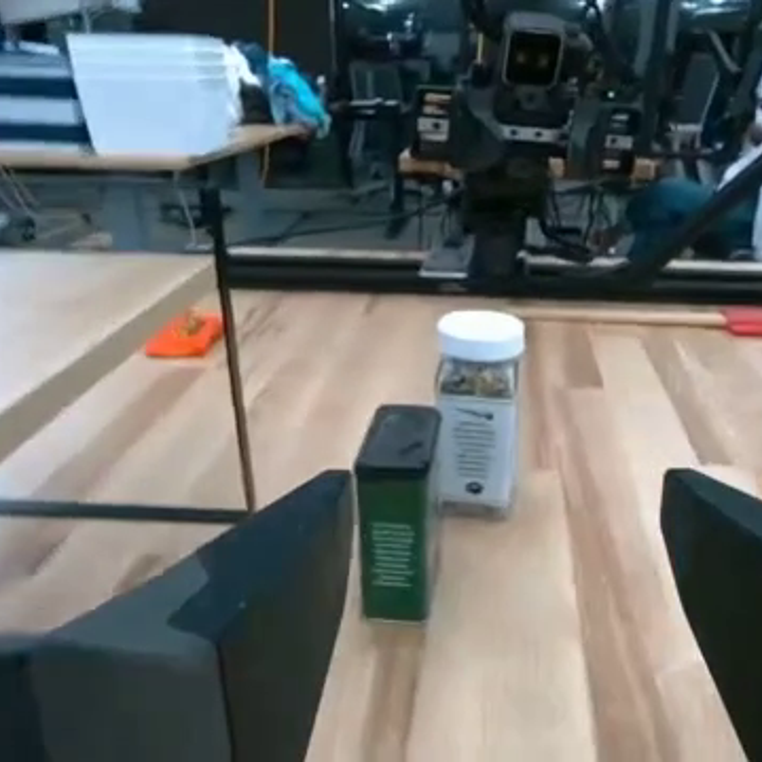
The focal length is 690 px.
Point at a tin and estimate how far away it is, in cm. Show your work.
Position in the image: (394, 542)
Edges: (388, 618), (399, 405)
Size in pixels = √((399 - 388)² + (618 - 405)²) = 213 px
Physical size ≈ 9.8 cm
Depth = focal length · physical size / size in pixels = 690 · 9.8 / 213 = 31.7 cm
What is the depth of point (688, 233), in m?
0.759
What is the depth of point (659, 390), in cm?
56.3
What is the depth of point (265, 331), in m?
0.658
